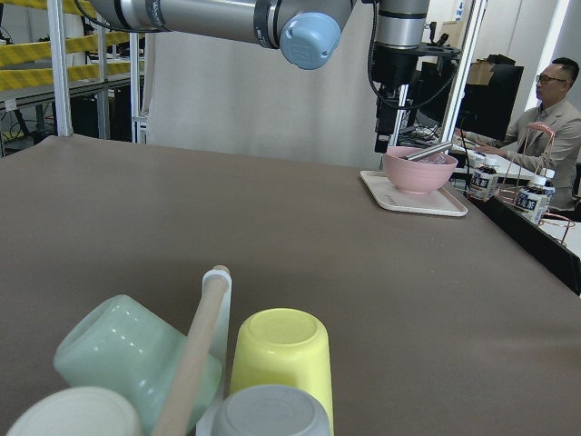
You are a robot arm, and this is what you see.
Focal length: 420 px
The estimated depth of the surface at (149,401) from the camera is 24 cm.
The actual distance between the surface at (382,122) and the surface at (354,421) is close to 48 cm.
The distance between the lens and the surface at (154,169) is 109 cm.
The picture puts the surface at (354,421) at a depth of 41 cm.
The picture puts the surface at (336,405) at a depth of 42 cm.
The surface at (382,122) sits 72 cm from the camera.
From the camera, the surface at (440,141) is more distant than the surface at (350,344) by 78 cm.
